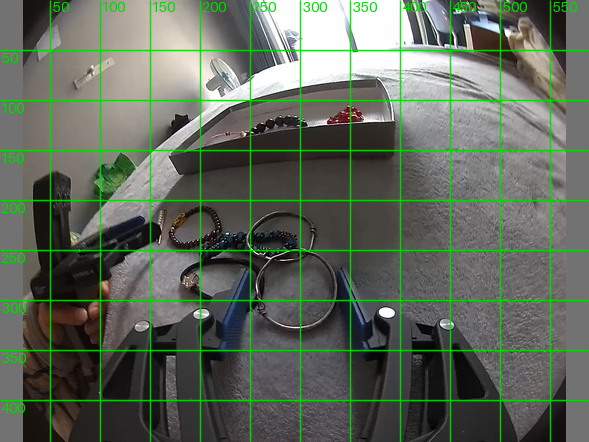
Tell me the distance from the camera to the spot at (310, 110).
approximately 0.307 metres
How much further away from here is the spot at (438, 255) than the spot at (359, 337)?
approximately 0.029 metres
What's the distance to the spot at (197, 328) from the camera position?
approximately 0.065 metres
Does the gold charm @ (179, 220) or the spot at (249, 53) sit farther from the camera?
the spot at (249, 53)
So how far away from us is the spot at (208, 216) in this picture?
approximately 0.191 metres
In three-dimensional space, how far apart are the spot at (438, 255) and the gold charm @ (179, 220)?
approximately 0.228 metres
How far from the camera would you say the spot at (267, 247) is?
approximately 0.134 metres
